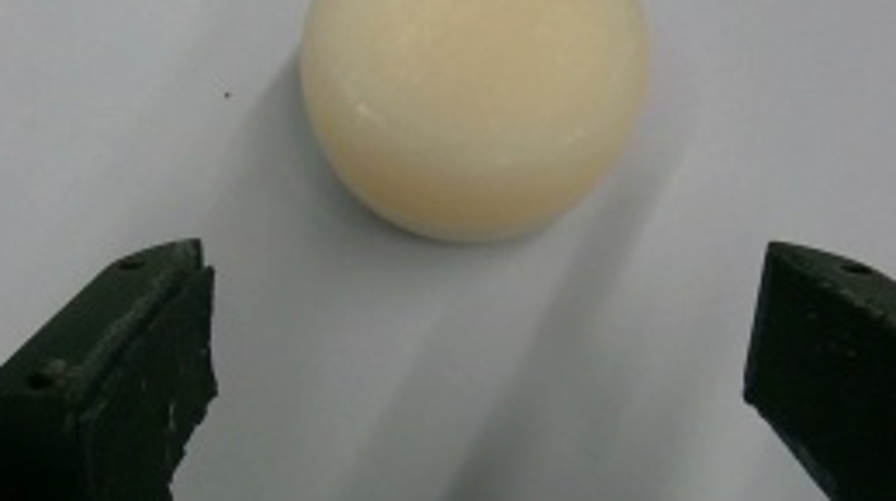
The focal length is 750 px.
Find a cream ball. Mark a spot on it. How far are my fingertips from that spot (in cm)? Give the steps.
Where the fingertips would meet: at (479, 288), depth ≈ 11.4 cm
Cream ball: at (475, 67), depth ≈ 13.1 cm
Ahead = object depth - fingertip depth = 13.1 - 11.4 = 1.7 cm
Right of the fingertips ≈ 0.1 cm
Down from the fingertips ≈ -3.7 cm
Straight-line distance = √(ahead² + right² + down²) = √(1.7² + 0.1² + (-3.7)²) = 4.1 cm
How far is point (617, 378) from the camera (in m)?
0.15
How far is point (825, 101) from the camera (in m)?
0.17
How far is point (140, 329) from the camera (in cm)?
7.7
